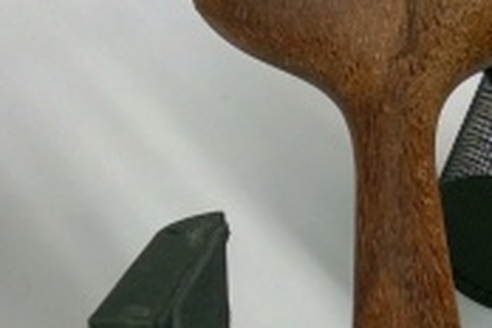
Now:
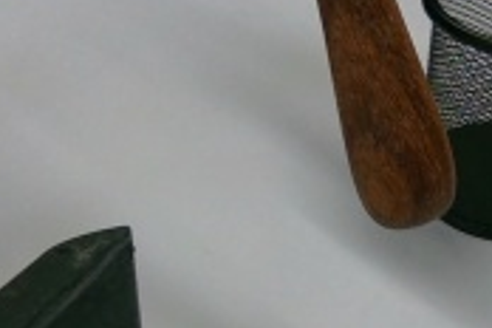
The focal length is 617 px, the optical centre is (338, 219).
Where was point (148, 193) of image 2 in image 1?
[138, 180]
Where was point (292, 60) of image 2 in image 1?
hidden
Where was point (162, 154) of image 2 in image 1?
[159, 137]
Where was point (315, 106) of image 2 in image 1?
[328, 118]
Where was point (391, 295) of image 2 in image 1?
out of view
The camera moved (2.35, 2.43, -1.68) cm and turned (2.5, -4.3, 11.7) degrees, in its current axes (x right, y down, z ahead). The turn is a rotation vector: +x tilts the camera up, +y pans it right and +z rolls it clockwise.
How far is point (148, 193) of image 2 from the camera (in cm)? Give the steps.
In image 1: (138, 180)
Lens distortion: small
With the camera's turn undone = (138, 180) rotated by (-2.5, 4.3, -11.7) degrees = (187, 243)
Parallax in y = 243 - 193 = 50 px
Pixels from centre = 243 - 219 = 24 px
Depth = (focal length × move down - pixels from centre × move ahead) / parallax = (617 × 2.43 - 24 × (-1.68)) / 50 = (1499.31 - (-40.32)) / 50 = 1539.63 / 50 = 30.8 cm
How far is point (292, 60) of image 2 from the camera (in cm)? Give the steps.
In image 1: hidden, so can't triangulate
Estimated depth ≈ 39.1 cm
